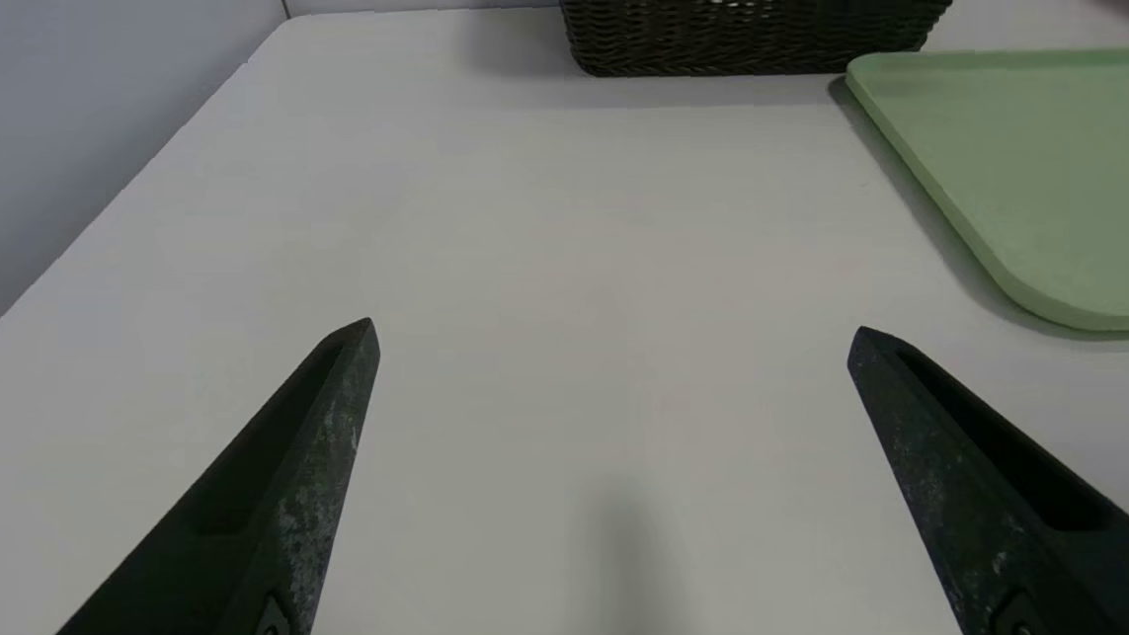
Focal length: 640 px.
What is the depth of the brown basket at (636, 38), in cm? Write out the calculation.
Physical size ≈ 23.3 cm
Edge pixels: (569, 38), (926, 38)
Size in pixels = 926 - 569 = 357 px
Depth = focal length * physical size / size in pixels = 640 * 23.3 / 357 = 41.8 cm
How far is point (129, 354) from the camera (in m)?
0.252
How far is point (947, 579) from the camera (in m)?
0.093
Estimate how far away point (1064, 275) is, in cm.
26.8
